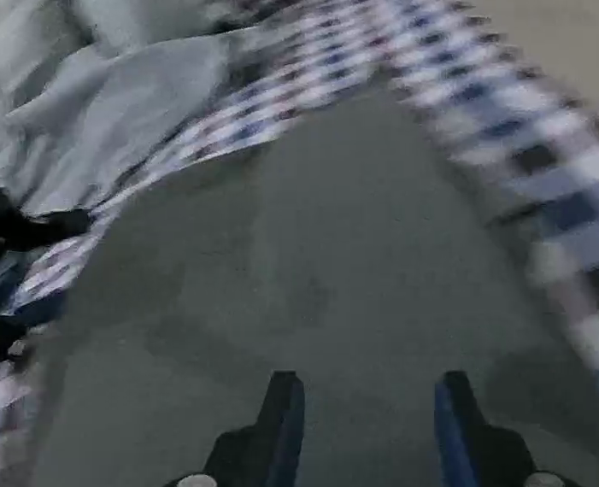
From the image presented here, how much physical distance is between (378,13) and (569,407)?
579 mm

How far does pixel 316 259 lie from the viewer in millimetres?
232

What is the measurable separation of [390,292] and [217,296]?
3.69 inches

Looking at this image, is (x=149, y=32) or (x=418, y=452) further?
(x=149, y=32)

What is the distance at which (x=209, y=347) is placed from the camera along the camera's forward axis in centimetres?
22.8

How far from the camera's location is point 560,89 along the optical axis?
29.5 centimetres

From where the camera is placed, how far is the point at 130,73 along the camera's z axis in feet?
2.008

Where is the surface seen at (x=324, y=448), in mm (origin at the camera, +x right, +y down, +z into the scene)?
(7, 69, 168)

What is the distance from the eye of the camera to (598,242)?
7.36 inches

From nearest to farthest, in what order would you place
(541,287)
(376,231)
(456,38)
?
(541,287), (376,231), (456,38)

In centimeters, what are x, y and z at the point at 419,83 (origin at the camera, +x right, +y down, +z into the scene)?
(9.9, -13.6, 42.2)

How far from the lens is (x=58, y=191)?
2.111 ft

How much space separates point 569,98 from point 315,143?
15.7cm

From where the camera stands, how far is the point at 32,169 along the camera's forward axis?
671mm

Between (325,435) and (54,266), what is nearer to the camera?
(325,435)

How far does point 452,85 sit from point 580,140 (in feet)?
0.553

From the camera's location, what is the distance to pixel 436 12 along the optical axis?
20.31 inches

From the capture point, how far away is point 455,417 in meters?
0.096

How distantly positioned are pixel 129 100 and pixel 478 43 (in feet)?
1.347

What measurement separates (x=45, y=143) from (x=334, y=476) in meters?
0.646

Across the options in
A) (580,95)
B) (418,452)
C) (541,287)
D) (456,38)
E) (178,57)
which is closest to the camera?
(418,452)

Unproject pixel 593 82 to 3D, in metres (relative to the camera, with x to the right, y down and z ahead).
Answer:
(0.161, -0.092, 0.250)

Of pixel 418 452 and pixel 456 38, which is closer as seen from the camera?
pixel 418 452
